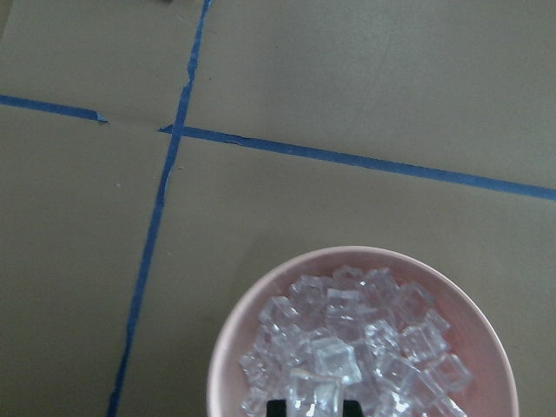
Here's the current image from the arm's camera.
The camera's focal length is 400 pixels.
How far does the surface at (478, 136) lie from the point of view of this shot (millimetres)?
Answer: ~382 mm
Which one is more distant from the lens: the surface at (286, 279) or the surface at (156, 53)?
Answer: The surface at (156, 53)
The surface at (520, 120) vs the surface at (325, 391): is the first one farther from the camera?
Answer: Yes
